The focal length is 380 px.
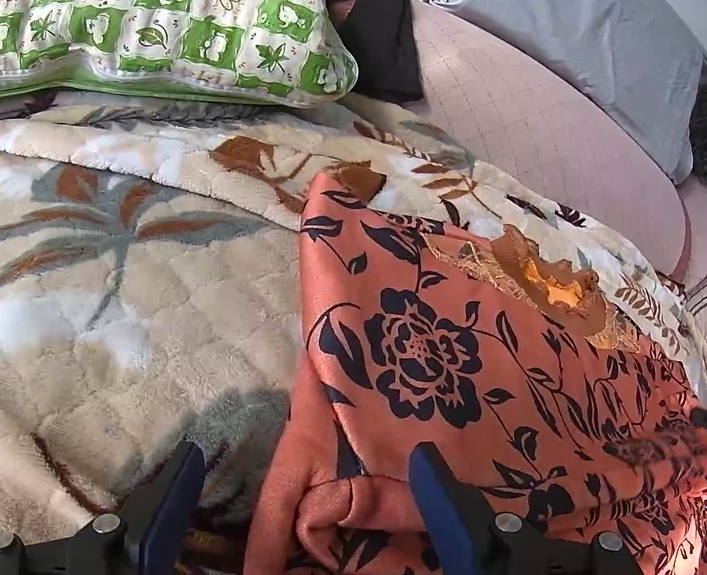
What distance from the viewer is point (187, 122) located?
28.0cm

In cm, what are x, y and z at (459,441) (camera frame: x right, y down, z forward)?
(4.6, 6.2, 14.5)

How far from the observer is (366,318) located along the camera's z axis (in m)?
0.17

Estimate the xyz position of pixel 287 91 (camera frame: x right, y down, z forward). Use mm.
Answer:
(-49, -167, 285)

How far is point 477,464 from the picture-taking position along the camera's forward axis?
141mm

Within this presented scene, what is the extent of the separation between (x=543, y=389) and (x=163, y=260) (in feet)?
0.72

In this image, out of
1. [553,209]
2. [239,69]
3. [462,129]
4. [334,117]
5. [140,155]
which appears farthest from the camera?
[553,209]

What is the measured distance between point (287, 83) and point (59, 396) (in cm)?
27.6

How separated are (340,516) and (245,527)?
34mm

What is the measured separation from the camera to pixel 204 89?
26.7 centimetres

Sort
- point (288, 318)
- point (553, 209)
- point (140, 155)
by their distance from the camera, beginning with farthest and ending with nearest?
point (553, 209)
point (140, 155)
point (288, 318)

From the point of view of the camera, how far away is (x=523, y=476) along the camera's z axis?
14.5 cm

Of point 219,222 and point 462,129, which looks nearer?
point 219,222

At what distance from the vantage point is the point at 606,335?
0.30 meters

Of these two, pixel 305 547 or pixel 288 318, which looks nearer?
pixel 305 547

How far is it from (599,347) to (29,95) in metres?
0.56

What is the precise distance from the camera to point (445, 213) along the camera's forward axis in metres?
0.30

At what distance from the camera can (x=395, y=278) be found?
0.20 meters

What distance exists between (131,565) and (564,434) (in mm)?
209

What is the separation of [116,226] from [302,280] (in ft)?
0.37

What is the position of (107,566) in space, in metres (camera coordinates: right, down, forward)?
(-0.047, 0.053, 0.047)

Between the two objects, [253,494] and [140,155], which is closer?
[253,494]

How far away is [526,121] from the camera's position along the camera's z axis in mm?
432
